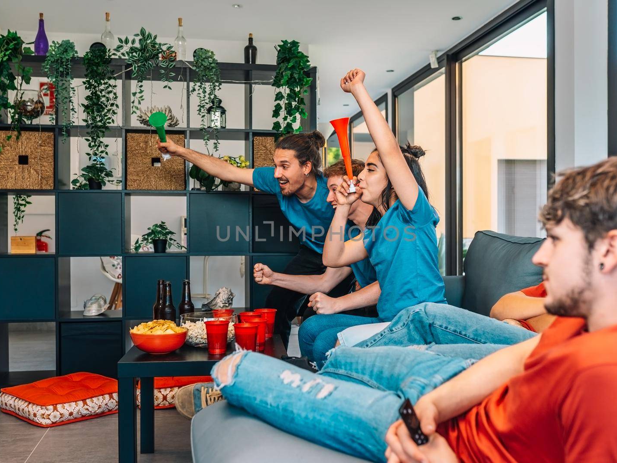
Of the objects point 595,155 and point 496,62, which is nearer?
point 595,155

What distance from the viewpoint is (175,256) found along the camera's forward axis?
3754 mm

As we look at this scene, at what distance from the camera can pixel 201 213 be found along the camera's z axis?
3.80m

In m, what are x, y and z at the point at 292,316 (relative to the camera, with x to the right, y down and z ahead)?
(-0.10, 0.52, 3.56)

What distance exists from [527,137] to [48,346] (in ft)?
13.7

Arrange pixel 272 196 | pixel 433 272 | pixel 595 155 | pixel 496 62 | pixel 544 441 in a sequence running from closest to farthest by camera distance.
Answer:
pixel 544 441 < pixel 433 272 < pixel 595 155 < pixel 272 196 < pixel 496 62

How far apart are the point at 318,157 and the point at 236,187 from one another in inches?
28.2

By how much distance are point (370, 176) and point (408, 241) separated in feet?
1.16

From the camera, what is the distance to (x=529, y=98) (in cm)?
419

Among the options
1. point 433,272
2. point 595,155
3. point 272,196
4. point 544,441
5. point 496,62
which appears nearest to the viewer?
point 544,441

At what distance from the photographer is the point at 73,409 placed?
2854 millimetres

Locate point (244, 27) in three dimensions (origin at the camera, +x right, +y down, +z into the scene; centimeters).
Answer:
(-53, -169, 480)

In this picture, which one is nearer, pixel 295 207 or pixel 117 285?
pixel 295 207

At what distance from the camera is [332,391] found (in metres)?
1.00

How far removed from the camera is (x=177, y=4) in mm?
4292

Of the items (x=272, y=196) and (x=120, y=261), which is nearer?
(x=272, y=196)

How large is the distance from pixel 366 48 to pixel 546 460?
4971mm

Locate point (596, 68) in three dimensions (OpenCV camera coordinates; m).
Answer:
(1.60, -0.91, 3.22)

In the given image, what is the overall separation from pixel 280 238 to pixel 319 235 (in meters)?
0.52

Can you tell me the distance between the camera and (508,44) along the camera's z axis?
445cm

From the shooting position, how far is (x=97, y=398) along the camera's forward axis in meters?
2.94

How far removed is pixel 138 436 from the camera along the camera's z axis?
2708mm

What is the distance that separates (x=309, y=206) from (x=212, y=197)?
76 cm
